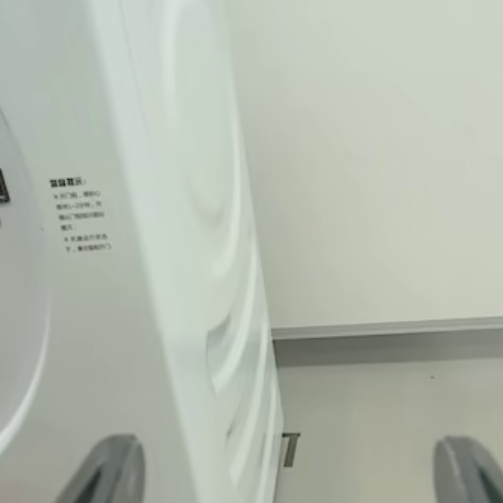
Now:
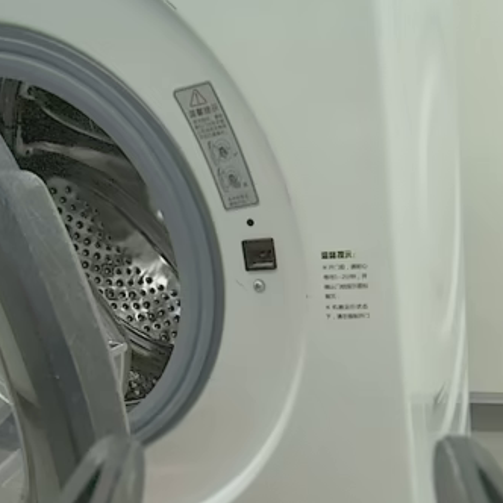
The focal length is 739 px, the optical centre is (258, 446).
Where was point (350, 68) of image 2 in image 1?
out of view
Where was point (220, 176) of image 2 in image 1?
out of view
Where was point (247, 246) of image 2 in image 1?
out of view
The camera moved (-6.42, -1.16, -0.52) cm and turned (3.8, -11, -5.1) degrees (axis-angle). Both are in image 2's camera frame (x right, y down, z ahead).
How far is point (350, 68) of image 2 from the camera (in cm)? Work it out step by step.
Same point in image 1: out of view, so can't triangulate
Depth by eye ≈ 41.2 cm
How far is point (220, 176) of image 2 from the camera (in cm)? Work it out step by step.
Same point in image 1: out of view, so can't triangulate
Depth by eye ≈ 48.0 cm
